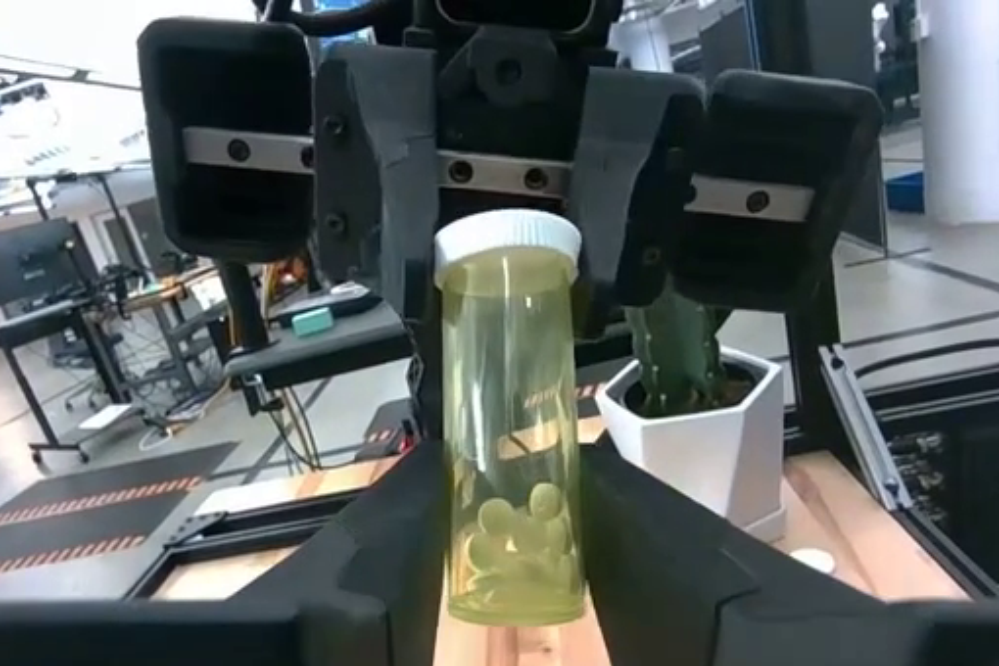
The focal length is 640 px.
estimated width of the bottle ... 2cm.
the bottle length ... 6cm.
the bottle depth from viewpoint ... 10cm.
